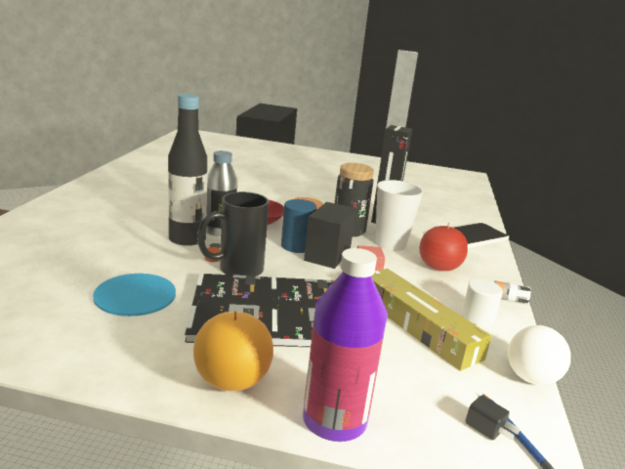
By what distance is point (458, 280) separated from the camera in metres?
0.852

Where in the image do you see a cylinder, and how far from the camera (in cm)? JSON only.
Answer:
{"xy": [481, 302], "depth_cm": 72.4}

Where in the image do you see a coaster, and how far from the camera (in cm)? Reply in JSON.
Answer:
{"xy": [134, 294], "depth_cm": 71.5}

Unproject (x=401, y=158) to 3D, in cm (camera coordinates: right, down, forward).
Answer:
(15.9, -13.5, 97.2)

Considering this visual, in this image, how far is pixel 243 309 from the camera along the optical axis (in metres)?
0.694

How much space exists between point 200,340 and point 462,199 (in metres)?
0.824

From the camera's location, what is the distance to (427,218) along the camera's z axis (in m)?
1.087

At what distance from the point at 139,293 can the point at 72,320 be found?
0.298ft

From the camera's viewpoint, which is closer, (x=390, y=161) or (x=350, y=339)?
(x=350, y=339)

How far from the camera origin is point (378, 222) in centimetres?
92.5

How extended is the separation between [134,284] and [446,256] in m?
0.460

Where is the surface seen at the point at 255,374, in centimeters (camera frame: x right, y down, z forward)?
(-5.7, 14.0, 54.4)

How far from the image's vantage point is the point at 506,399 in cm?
60.2

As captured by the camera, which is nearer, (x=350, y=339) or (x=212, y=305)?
(x=350, y=339)

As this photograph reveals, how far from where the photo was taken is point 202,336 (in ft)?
1.795

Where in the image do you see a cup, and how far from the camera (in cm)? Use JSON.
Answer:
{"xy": [395, 213], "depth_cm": 89.5}

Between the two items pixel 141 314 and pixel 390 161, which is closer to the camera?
pixel 141 314

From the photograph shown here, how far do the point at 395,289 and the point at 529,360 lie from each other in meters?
0.191

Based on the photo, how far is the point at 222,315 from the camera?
0.566m

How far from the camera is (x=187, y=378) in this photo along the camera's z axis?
0.581 metres
